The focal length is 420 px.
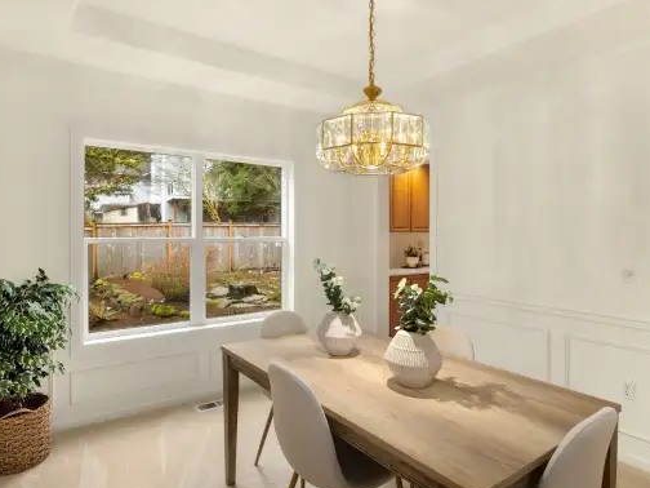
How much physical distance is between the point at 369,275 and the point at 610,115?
2.39 meters

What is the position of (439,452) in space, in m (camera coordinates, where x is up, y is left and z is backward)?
(-0.60, -0.33, -1.23)

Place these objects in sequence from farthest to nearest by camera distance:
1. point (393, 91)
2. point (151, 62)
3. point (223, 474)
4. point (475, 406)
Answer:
point (393, 91) > point (151, 62) > point (223, 474) > point (475, 406)

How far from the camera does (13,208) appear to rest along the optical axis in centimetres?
256

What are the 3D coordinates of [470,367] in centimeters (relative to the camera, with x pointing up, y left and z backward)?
(-57, -67, -200)

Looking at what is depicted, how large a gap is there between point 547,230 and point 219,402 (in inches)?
107

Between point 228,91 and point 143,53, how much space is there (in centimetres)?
78

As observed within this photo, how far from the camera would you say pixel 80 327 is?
111 inches

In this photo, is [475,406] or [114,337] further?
[114,337]

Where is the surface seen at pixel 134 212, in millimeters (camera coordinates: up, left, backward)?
(243, 1479, -3178)

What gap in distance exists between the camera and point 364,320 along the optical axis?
4433 mm

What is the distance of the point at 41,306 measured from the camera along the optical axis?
7.33 feet

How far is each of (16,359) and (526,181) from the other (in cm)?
343

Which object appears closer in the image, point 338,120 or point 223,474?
point 338,120

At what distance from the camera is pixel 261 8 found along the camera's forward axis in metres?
2.40

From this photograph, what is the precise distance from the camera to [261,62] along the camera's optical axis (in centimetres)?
303

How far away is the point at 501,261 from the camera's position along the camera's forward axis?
3.32 metres

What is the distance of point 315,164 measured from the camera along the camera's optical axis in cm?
400

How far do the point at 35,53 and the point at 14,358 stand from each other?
190cm

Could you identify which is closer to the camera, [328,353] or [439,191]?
[328,353]

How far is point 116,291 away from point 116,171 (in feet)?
3.00

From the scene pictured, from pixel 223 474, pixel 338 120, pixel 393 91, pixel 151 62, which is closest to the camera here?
pixel 338 120

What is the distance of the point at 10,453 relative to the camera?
7.15 feet
